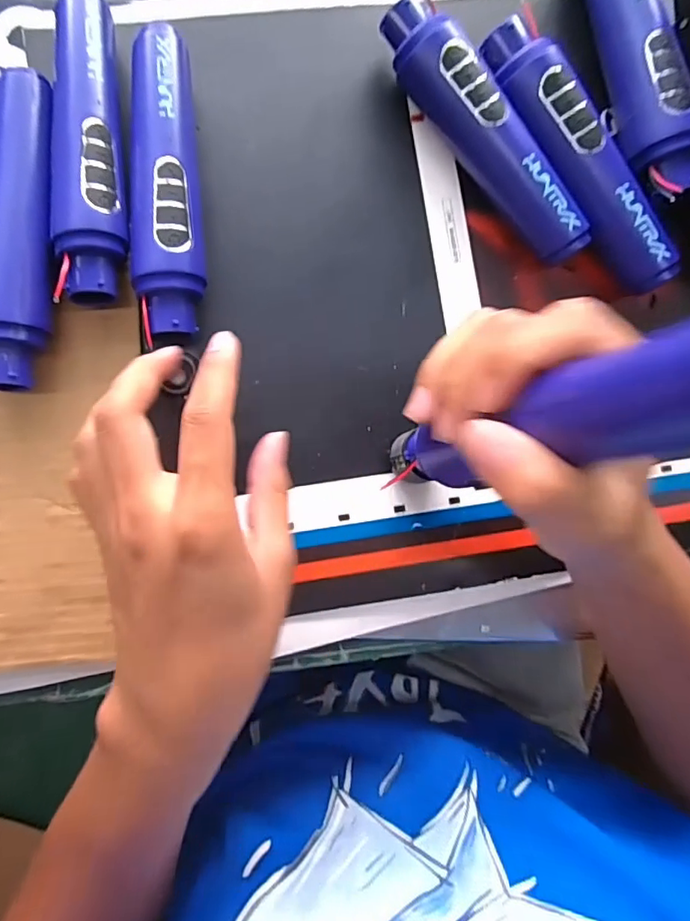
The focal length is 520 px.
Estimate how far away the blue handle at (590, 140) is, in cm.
30.7
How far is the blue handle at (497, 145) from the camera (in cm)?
30.6
